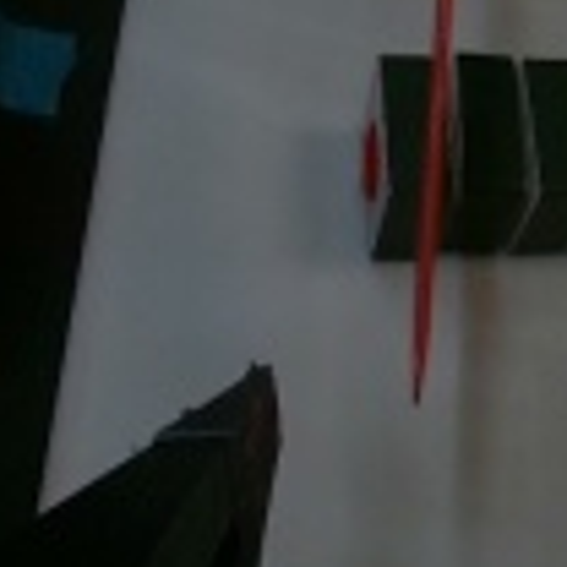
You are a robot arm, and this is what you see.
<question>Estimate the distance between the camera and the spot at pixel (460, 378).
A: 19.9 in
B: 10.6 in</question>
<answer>B</answer>
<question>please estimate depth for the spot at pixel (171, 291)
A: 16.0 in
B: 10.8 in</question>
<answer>B</answer>
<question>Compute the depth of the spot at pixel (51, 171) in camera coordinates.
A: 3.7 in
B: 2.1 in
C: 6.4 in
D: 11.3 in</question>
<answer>D</answer>
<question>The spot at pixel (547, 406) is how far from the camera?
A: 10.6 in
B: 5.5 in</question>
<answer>A</answer>
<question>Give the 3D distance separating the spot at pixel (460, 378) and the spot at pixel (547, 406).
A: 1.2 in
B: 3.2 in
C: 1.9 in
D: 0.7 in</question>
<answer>A</answer>
